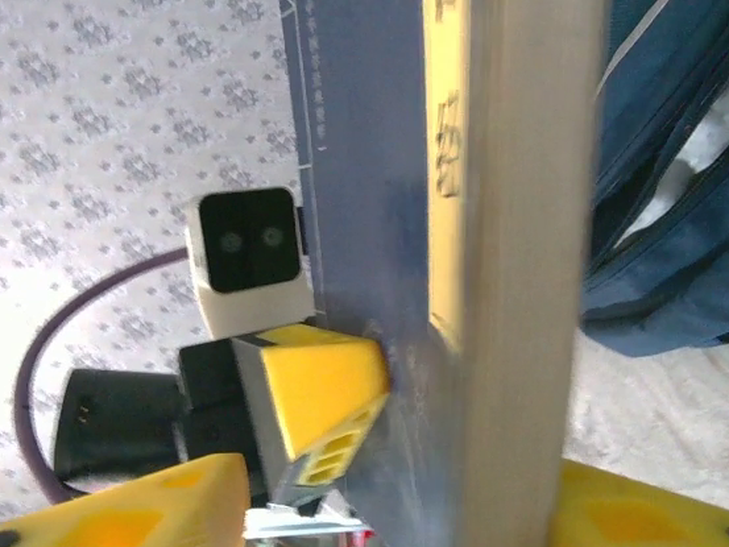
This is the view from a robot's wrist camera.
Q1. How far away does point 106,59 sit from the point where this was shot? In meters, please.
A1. 0.688 meters

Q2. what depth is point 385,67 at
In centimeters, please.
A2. 8.5 centimeters

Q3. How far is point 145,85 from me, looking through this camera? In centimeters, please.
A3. 70.3 centimeters

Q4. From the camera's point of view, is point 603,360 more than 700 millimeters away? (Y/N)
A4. N

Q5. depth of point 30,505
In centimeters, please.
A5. 76.9 centimeters

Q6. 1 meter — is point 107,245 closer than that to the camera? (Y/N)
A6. Y

